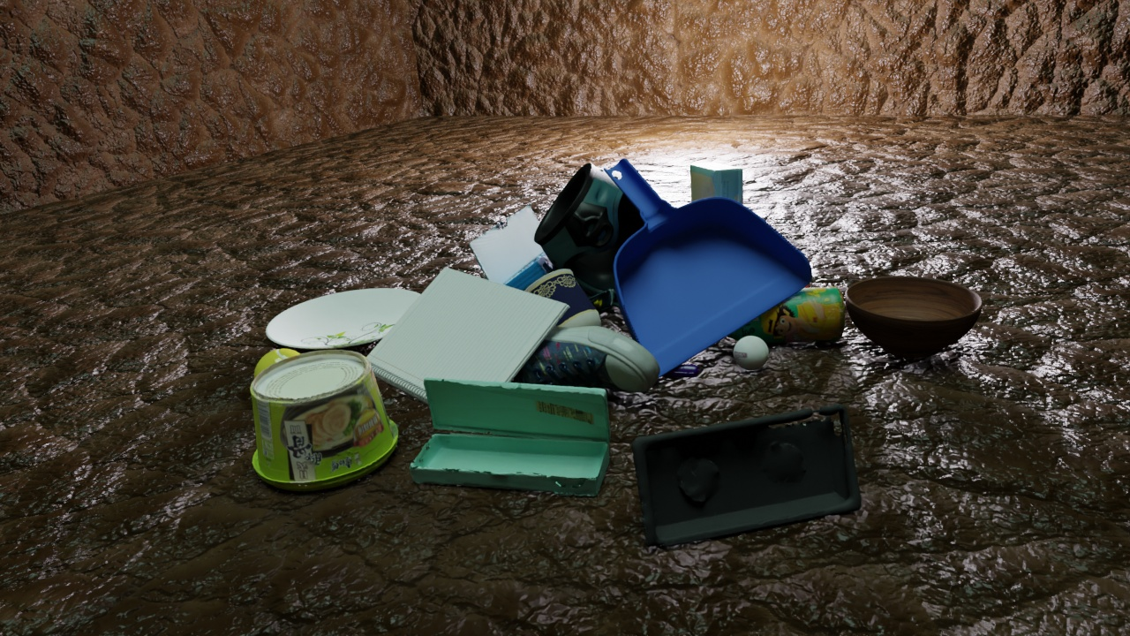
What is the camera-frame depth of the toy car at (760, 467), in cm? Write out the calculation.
Opposite edges: (639, 497), (854, 459)
Actual span across the view: about 18.8 cm
Span in pixels = sqrt((854 - 639)^2 + (497 - 459)^2) = 218 px
Focal length: about 810 px
Distance = focal length * actual span / span in pixels = 810 * 18.8 / 218 = 69.9 cm
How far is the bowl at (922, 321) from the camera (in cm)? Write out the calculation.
Opposite edges: (846, 307), (982, 307)
Actual span across the view: about 16.0 cm
Span in pixels = 982 - 846 = 136 px
Distance = focal length * actual span / span in pixels = 810 * 16.0 / 136 = 95.3 cm
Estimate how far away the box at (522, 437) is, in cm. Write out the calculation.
Opposite edges: (423, 445), (608, 459)
Actual span across the view: about 17.7 cm
Span in pixels = sqrt((608 - 423)^2 + (459 - 445)^2) = 186 px
Distance = focal length * actual span / span in pixels = 810 * 17.7 / 186 = 77.1 cm
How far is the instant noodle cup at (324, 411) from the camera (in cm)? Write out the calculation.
Opposite edges: (253, 423), (396, 424)
Actual span across the view: about 14.5 cm
Span in pixels = sqrt((396 - 253)^2 + (424 - 423)^2) = 143 px
Distance = focal length * actual span / span in pixels = 810 * 14.5 / 143 = 82.1 cm
